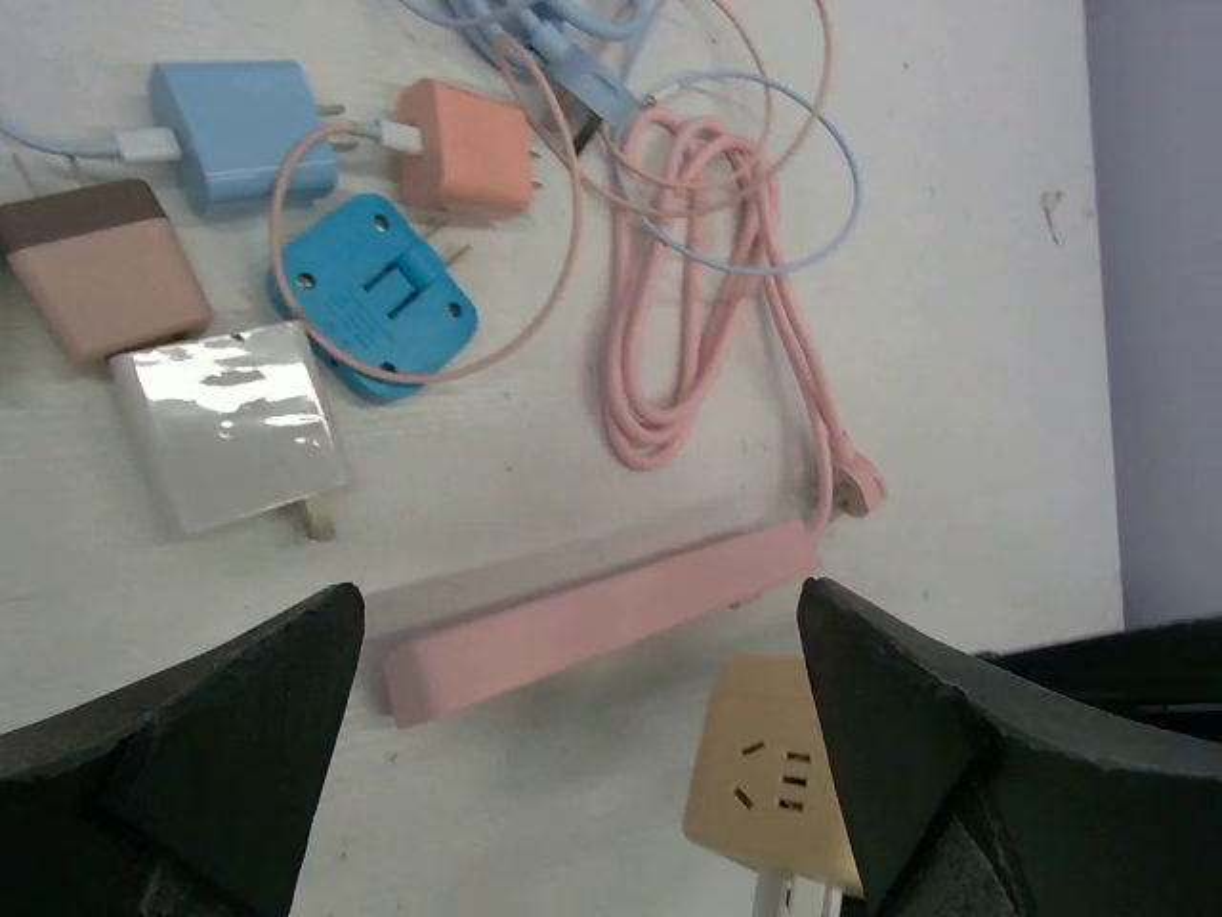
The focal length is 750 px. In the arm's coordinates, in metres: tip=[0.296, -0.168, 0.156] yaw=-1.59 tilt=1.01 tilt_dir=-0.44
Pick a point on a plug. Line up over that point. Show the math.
Plug: pixel (96, 253)
Where the gripper would land: (369, 544)
Gap right in the picture ~ -0.085 m
Gap up in the picture ~ 0.085 m
Picture right, in the arm's axes = (cos(yaw), sin(yaw)) = (cos(-1.59), sin(-1.59)) = (-0.019, -1.000)
Picture up, in the arm's axes = (-sin(yaw), cos(yaw)) = (1.000, -0.019)
Move = gap right * picture right + gap up * picture up = -0.085 * (-0.019, -1.000) + 0.085 * (1.000, -0.019) = (0.087, 0.083) m
Target = tip + move = (0.296, -0.168) + (0.087, 0.083) = (0.383, -0.085) m
Length of the move = sqrt(0.087**2 + 0.083**2) = 0.120 m
Lined up before moving (within 0.02 m)? 0.120 >= 0.02, so no
